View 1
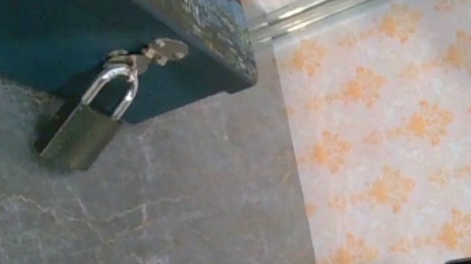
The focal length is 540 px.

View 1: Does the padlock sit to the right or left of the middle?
left
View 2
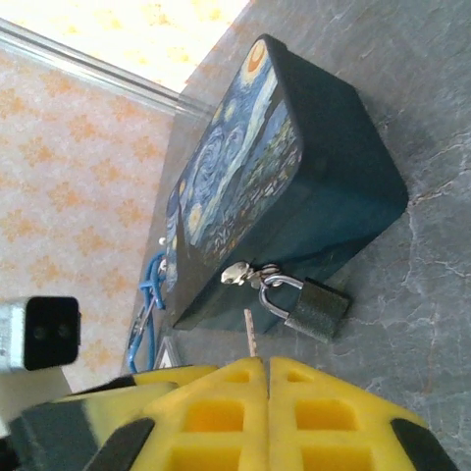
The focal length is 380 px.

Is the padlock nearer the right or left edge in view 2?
right
